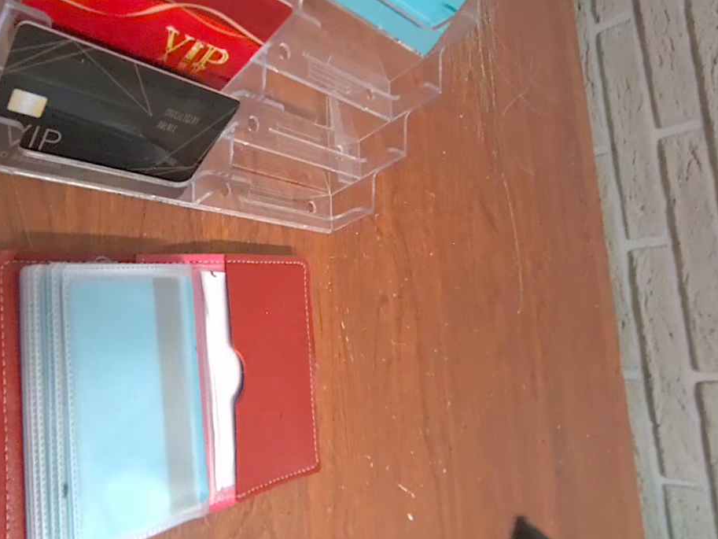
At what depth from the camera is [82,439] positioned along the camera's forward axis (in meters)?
0.169

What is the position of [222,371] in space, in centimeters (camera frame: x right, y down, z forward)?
(-6.2, 4.3, 23.0)

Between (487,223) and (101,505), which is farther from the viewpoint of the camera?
(487,223)

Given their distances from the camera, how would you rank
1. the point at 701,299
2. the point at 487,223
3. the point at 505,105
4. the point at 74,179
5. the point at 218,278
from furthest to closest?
the point at 701,299 > the point at 505,105 > the point at 487,223 > the point at 218,278 > the point at 74,179

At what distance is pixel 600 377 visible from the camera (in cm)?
63.9

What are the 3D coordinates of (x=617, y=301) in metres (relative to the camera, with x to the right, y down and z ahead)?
(0.312, 0.037, 0.755)

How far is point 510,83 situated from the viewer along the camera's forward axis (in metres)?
0.555

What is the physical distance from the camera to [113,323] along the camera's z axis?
18.2cm

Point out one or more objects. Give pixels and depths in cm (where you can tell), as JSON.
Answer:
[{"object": "pale-blue card", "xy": [134, 407], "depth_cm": 18.5}, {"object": "part-filled clear stand", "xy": [322, 153]}, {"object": "card holder", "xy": [272, 373], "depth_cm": 25.4}]

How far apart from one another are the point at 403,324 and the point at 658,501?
0.533 metres

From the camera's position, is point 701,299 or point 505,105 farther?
point 701,299

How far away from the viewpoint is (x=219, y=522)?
0.233 metres

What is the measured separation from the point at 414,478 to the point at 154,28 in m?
0.291

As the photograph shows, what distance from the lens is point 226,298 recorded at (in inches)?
9.29

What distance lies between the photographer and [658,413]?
730 millimetres

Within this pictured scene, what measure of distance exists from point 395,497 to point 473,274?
18.1 cm

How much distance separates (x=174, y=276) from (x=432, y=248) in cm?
23.6

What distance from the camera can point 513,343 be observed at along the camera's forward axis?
487 mm
